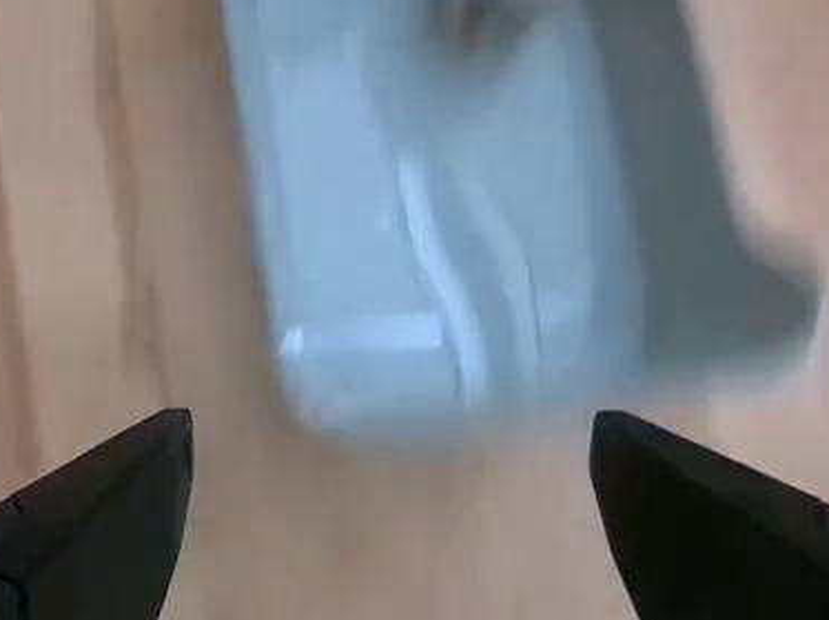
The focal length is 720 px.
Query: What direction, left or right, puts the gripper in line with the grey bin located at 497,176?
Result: right
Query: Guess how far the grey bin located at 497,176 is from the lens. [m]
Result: 0.26
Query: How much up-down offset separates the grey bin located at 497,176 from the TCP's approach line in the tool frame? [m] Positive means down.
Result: -0.01
